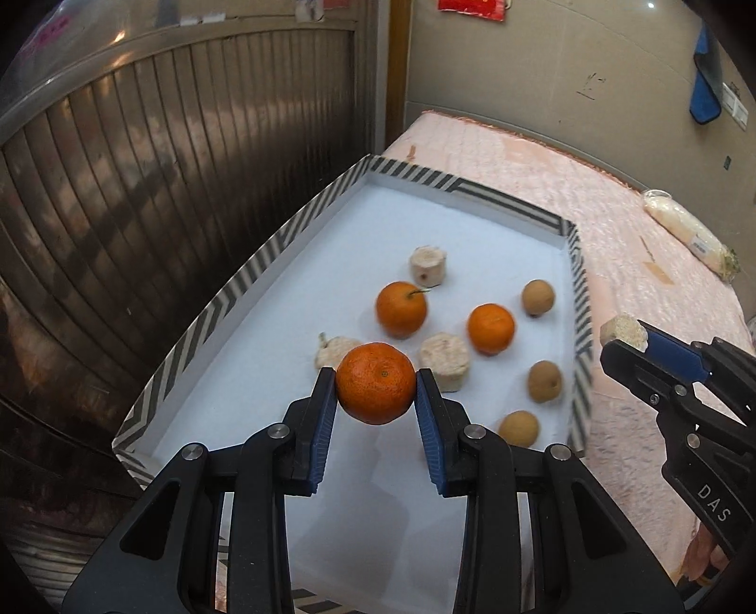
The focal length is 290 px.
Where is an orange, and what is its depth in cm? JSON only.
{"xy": [376, 384], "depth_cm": 10.5}
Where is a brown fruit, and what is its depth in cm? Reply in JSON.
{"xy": [544, 378], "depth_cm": 14.7}
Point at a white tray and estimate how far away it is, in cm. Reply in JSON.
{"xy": [376, 542], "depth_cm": 11.1}
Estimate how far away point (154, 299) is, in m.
0.24
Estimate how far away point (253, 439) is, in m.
0.07
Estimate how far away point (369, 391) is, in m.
0.10
